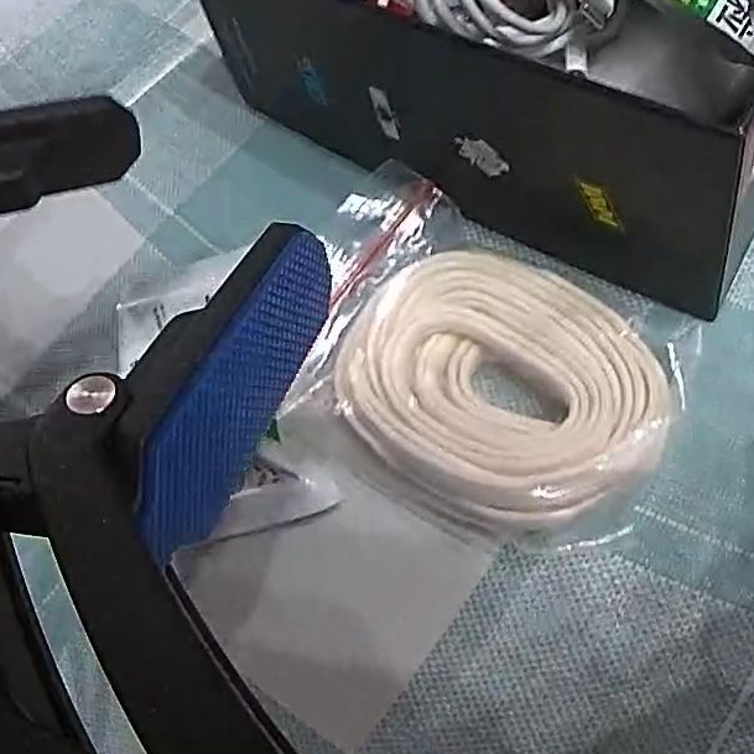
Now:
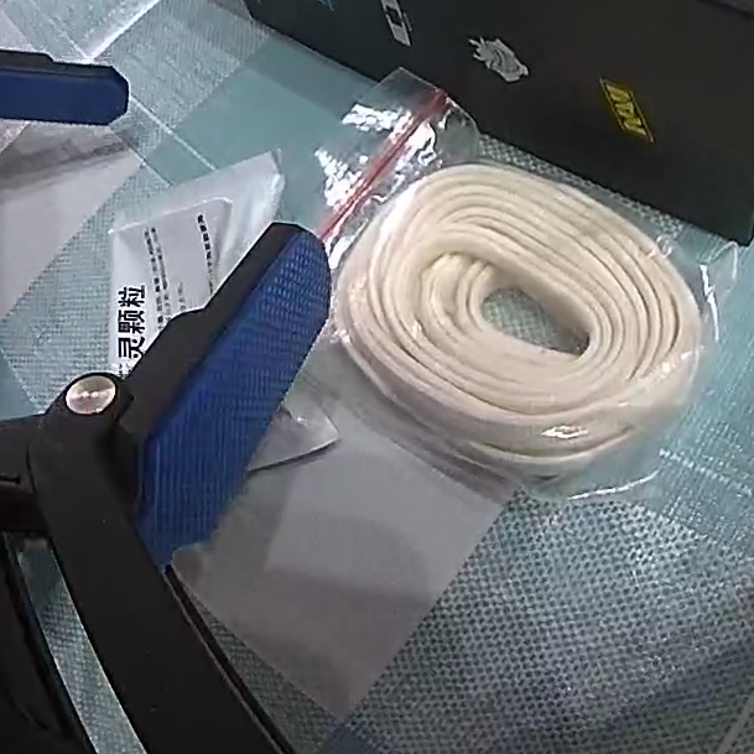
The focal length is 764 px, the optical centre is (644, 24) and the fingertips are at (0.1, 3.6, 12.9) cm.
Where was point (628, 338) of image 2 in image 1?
[604, 408]
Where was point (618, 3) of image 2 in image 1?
[588, 112]
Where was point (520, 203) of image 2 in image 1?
[504, 287]
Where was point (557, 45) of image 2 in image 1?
[535, 146]
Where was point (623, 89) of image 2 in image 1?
[595, 186]
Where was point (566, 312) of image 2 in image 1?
[548, 386]
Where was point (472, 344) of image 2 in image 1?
[463, 415]
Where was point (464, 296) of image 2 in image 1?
[455, 371]
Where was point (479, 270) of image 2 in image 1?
[468, 348]
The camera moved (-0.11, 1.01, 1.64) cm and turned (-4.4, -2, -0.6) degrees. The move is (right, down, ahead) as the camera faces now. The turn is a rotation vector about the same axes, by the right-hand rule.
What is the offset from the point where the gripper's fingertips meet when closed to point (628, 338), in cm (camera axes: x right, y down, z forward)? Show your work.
Same point in image 1: (604, 408)
Lens distortion: too large to triangulate
Depth ≈ 13.5 cm
Right of the camera ≈ -0.3 cm
Down from the camera ≈ 5.9 cm
Offset = (right, down, depth) - fingertips = (-0.3, 5.9, 13.5) - (0.1, 3.6, 12.9) = (-0.4, 2.3, 0.6) cm
Would the fingertips close on that exact spot? no
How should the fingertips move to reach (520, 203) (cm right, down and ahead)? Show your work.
Same point in image 1: (504, 287)
Lens distortion: too large to triangulate
Depth ≈ 16.1 cm
Right of the camera ≈ -2.7 cm
Down from the camera ≈ 3.9 cm
Offset = (right, down, depth) - fingertips = (-2.7, 3.9, 16.1) - (0.1, 3.6, 12.9) = (-2.8, 0.3, 3.2) cm
Would the fingertips close on that exact spot? no
